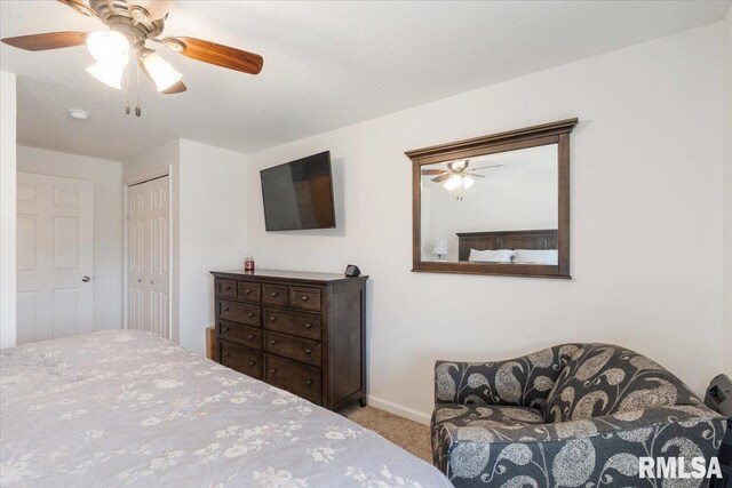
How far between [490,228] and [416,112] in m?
1.04

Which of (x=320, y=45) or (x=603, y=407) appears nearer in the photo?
(x=603, y=407)

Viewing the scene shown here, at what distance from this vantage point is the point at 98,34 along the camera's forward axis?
1248 millimetres

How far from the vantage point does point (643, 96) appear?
5.58 feet

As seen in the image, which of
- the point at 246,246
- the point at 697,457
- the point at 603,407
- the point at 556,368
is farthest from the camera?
the point at 246,246

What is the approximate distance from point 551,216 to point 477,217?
0.44 metres

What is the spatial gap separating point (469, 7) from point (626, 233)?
1.36 m

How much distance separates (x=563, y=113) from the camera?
192 centimetres

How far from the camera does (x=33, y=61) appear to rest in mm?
1852

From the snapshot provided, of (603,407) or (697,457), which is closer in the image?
(697,457)

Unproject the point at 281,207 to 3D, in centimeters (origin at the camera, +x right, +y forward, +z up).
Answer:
(-80, 319, 35)

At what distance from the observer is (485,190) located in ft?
7.13

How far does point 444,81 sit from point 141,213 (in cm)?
350

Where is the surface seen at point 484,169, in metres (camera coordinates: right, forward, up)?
(0.77, 2.18, 0.48)

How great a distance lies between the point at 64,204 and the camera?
3.63 metres

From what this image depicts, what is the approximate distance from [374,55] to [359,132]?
101 cm

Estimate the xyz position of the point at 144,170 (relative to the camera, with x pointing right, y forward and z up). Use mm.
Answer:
(-2417, 3643, 799)

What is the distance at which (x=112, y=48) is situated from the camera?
50.7 inches

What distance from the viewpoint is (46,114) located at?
259 cm

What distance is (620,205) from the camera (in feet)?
5.74

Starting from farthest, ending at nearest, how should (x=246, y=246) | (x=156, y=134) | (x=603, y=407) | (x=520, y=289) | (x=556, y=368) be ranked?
(x=246, y=246) → (x=156, y=134) → (x=520, y=289) → (x=556, y=368) → (x=603, y=407)

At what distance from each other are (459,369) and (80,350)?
1.94 meters

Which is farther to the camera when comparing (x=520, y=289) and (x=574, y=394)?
(x=520, y=289)
